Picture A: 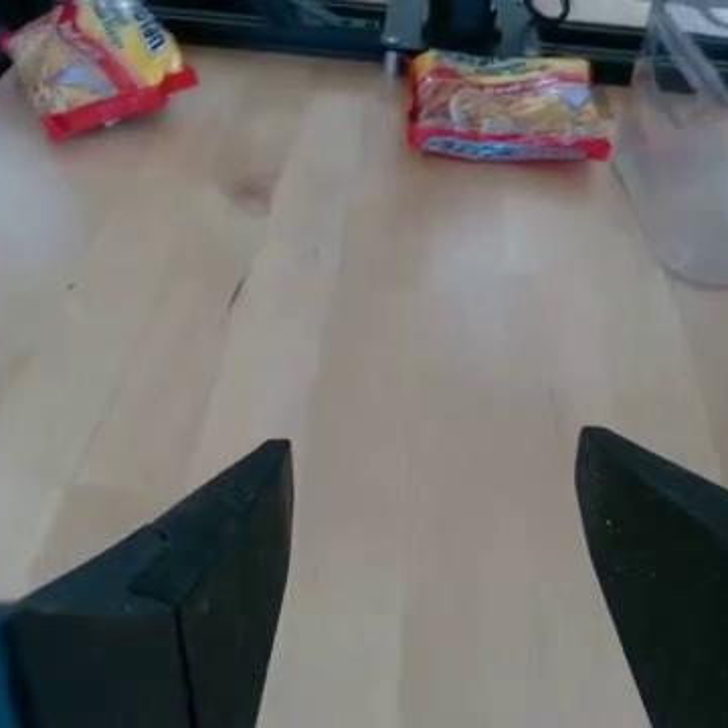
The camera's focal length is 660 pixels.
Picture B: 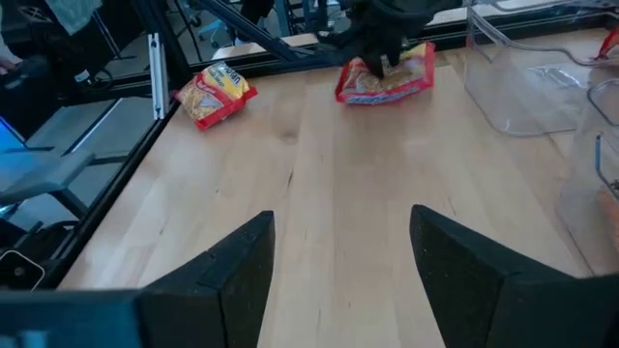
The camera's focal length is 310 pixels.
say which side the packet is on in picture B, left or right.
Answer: left
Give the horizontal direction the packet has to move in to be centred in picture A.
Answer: left
